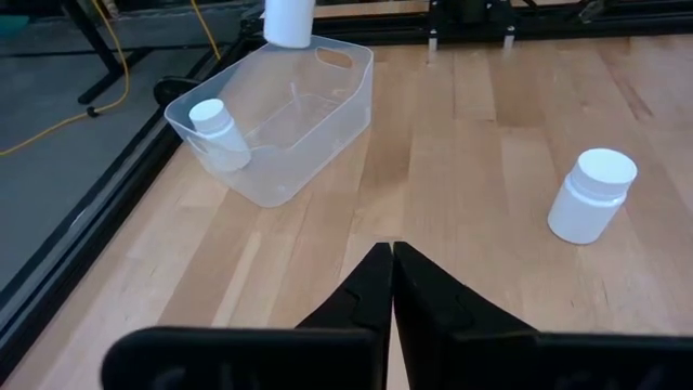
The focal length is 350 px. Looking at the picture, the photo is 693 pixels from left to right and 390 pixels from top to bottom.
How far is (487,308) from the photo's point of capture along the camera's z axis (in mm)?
65

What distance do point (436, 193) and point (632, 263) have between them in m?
0.158

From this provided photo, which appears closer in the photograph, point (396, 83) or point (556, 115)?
point (556, 115)

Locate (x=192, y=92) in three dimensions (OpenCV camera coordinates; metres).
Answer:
(-0.164, -0.110, 0.364)

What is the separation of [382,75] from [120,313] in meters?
0.406

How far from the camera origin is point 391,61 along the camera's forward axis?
0.508 m

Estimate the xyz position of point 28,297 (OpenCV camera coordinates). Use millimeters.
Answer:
(-273, 84, 295)

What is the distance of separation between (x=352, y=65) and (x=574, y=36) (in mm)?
324

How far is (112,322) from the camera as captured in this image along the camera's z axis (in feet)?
0.937

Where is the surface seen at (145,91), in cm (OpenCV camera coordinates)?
(-129.5, -67.8, 220.8)

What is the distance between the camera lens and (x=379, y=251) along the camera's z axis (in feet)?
0.318

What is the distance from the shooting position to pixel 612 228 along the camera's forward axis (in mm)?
284

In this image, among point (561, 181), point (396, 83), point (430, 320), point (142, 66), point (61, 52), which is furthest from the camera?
point (61, 52)

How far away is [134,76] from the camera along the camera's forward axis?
7.810ft

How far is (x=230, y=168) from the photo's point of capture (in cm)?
34.4

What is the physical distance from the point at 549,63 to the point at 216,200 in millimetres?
445

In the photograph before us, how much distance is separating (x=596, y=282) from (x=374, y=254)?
0.242 m

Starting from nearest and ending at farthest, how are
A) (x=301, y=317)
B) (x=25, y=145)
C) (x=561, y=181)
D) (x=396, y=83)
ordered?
1. (x=301, y=317)
2. (x=561, y=181)
3. (x=396, y=83)
4. (x=25, y=145)

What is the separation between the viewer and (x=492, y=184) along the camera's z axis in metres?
0.329

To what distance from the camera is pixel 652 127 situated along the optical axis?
0.352 meters

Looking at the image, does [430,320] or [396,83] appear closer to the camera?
[430,320]

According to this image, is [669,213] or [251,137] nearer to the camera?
[669,213]

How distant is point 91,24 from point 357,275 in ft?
9.837
